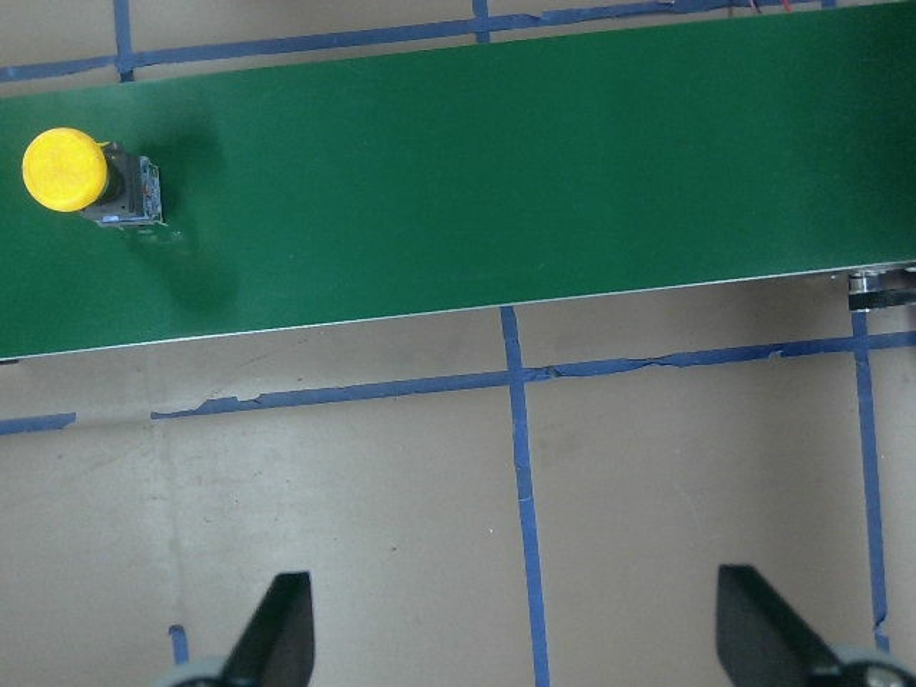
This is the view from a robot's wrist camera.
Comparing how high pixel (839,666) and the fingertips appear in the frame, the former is lower.
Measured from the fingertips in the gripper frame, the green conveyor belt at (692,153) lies 11.9 centimetres to the right, 14.1 centimetres up and 23.8 centimetres forward.
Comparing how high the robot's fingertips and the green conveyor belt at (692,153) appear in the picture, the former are lower.
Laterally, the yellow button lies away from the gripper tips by 20.0 centimetres to the left.
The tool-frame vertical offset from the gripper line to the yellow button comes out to 12.3 centimetres up.
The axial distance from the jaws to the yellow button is 16.8 centimetres.
